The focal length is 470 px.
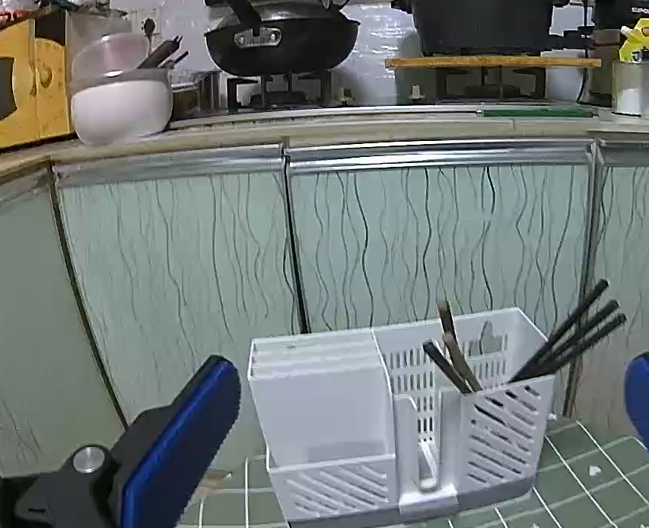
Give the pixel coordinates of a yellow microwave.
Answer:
(7,94)

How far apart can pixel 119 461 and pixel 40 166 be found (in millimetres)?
820

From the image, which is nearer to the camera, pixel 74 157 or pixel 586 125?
pixel 586 125

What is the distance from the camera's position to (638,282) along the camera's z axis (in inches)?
24.59

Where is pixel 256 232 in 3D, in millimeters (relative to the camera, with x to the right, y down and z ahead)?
(-104, -46, 711)

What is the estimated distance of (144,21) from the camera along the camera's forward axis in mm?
1171

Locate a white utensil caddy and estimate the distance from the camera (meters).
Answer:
(399, 414), 0.345 meters

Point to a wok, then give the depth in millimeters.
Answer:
(277,36), 765 millimeters

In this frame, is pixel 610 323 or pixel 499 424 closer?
pixel 610 323

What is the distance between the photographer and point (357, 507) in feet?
1.226

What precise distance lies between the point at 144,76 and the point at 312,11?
329 millimetres

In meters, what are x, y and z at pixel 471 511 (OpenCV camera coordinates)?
(0.129, 0.242, 0.392)

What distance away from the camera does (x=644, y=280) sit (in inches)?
24.47

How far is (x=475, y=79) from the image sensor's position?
879mm

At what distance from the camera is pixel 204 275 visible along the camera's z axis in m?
0.756

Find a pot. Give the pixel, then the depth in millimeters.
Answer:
(478,17), 732 millimeters

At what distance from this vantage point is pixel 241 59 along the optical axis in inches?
32.38

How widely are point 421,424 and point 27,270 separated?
692mm

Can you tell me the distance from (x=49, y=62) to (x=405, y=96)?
0.897 meters

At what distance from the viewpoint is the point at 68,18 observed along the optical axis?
2.725 ft

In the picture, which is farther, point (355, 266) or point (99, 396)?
point (99, 396)
